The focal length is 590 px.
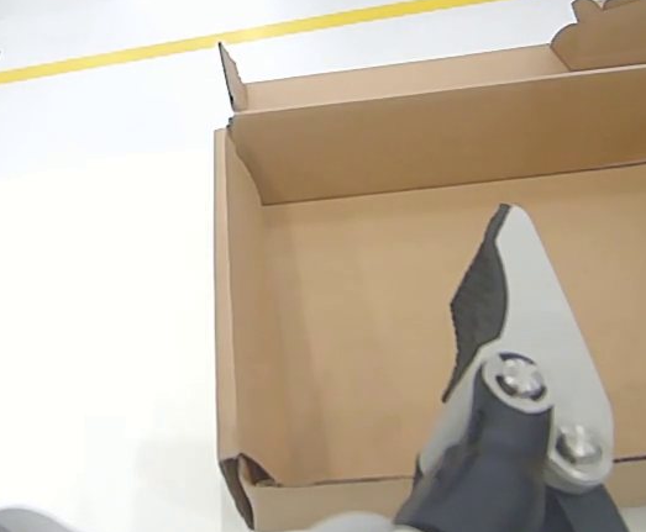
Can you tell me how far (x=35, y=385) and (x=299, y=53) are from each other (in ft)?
5.888

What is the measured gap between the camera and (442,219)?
0.388 metres

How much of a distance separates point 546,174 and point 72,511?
342mm

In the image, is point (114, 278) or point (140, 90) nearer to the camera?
point (114, 278)

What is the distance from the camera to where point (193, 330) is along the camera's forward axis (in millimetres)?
344

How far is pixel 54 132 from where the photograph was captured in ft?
5.545

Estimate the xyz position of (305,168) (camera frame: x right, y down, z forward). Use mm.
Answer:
(-10, -63, 389)

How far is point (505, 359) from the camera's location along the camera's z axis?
94mm

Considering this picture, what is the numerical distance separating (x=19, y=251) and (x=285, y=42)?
5.806ft

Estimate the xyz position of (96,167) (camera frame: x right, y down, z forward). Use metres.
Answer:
(-0.172, -0.074, 0.431)

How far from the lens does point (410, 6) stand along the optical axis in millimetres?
2093

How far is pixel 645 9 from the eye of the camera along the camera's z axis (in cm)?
46.4

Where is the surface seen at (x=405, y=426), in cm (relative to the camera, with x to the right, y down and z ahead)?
(3.6, 7.2, 29.4)

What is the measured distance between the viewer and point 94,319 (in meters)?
0.344

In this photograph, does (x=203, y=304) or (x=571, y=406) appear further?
(x=203, y=304)

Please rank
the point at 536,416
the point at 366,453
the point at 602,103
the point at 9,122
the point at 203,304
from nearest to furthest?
1. the point at 536,416
2. the point at 366,453
3. the point at 203,304
4. the point at 602,103
5. the point at 9,122

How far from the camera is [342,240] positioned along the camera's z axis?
377 millimetres

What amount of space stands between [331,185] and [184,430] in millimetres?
182

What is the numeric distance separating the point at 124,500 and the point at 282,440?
3.18 inches

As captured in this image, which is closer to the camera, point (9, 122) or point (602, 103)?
point (602, 103)

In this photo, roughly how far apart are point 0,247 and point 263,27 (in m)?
1.874

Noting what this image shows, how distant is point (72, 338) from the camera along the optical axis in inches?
13.15

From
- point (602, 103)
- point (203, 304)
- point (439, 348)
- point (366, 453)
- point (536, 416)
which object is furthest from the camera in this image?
point (602, 103)
